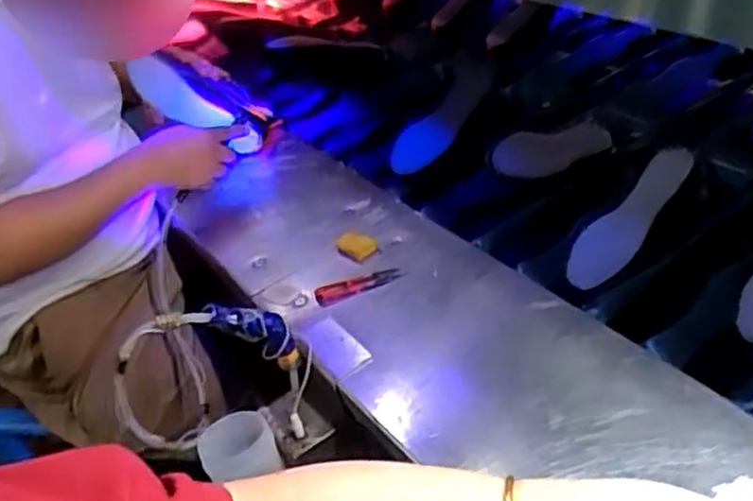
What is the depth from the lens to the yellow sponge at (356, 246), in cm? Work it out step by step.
Edge pixels: (335, 246), (378, 246)
Physical span across the view: about 5.3 cm
Apparent span = 378 - 335 = 43 px
Focal length: about 730 px
Depth = focal length * physical span / apparent span = 730 * 5.3 / 43 = 90.0 cm
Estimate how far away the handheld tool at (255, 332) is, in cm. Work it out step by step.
Edge pixels: (201, 308), (297, 365)
Physical span across the view: about 11.1 cm
Apparent span = sqrt((297 - 201)^2 + (365 - 308)^2) = 112 px
Depth = focal length * physical span / apparent span = 730 * 11.1 / 112 = 72.3 cm
